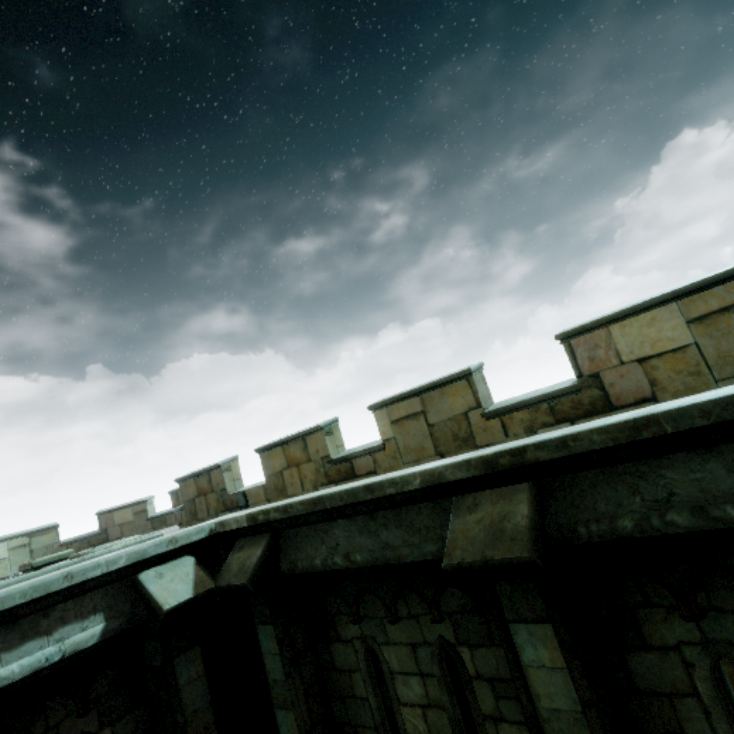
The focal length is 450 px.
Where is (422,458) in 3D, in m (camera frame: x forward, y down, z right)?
(8.62, 1.74, 1.02)

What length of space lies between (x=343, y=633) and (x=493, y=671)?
1.79 meters

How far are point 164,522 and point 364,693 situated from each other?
1672 cm

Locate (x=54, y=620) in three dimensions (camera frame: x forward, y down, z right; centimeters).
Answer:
(452, 265, -327)

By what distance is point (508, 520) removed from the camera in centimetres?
356

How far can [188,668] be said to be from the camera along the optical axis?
203 inches

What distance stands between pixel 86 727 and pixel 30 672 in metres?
0.97

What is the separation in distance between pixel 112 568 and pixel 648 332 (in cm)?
750

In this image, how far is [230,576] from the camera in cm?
530

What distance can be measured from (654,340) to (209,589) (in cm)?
668

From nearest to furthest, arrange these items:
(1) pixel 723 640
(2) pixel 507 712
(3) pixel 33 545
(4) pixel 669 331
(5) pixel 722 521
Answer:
1. (5) pixel 722 521
2. (1) pixel 723 640
3. (2) pixel 507 712
4. (4) pixel 669 331
5. (3) pixel 33 545

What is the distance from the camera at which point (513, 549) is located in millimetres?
3340

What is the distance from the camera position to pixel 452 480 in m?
4.06

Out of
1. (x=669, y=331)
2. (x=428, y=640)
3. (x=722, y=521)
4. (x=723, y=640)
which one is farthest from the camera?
(x=669, y=331)

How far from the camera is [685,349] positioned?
6.32 metres

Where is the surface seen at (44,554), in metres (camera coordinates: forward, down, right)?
(17.51, 7.60, -13.08)

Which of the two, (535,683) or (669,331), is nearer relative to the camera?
(535,683)

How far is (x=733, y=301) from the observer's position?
603 cm

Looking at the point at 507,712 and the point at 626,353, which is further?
the point at 626,353

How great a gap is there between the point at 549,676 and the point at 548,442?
1.76m

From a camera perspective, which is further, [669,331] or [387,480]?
[669,331]

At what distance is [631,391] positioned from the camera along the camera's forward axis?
6678mm

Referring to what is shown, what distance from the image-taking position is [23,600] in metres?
4.26
